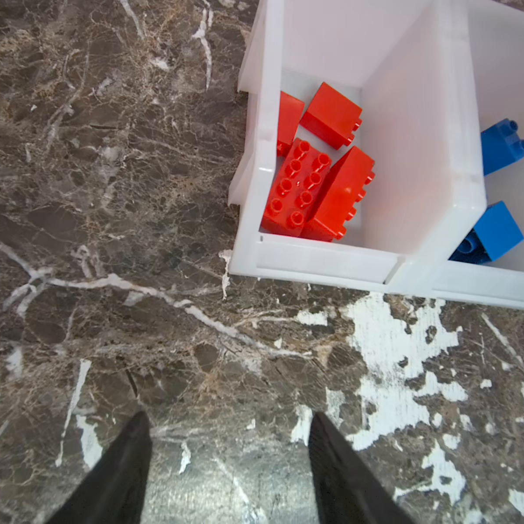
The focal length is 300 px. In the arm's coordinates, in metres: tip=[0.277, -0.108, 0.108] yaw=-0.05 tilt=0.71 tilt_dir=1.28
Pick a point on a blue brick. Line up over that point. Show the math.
Blue brick: at (505, 148)
Going straight down, the gripper lands at: (193, 381)
Error right in the picture ≈ 0.234 m
Error up in the picture ≈ 0.157 m
Picture right, in the arm's axes = (cos(yaw), sin(yaw)) = (cos(-0.05), sin(-0.05)) = (0.999, -0.050)
Picture up, in the arm's axes = (-sin(yaw), cos(yaw)) = (0.050, 0.999)
Move = error right × picture right + error up × picture up = 0.234 × (0.999, -0.050) + 0.157 × (0.050, 0.999) = (0.242, 0.145) m
New position = tip + move = (0.277, -0.108) + (0.242, 0.145) = (0.519, 0.037) m
Distance to move = √(0.242² + 0.145²) = 0.282 m
Already lined up (within 0.02 m)? 0.282 ≥ 0.02, so no
